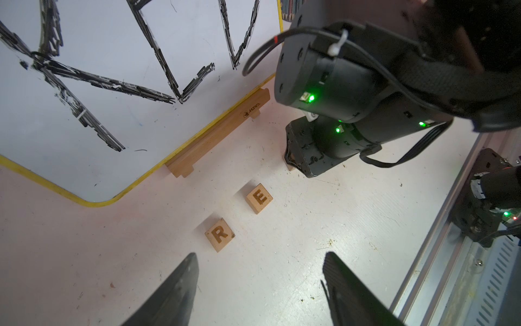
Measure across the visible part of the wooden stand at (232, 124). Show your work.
Real span ≈ 19.1 cm
Opposite edges: (172, 173), (269, 95)
Apparent span = √((269 − 172)² + (173 − 95)²) = 124 px
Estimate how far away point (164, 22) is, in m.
0.18
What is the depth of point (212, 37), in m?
0.22
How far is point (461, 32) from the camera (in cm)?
10.6
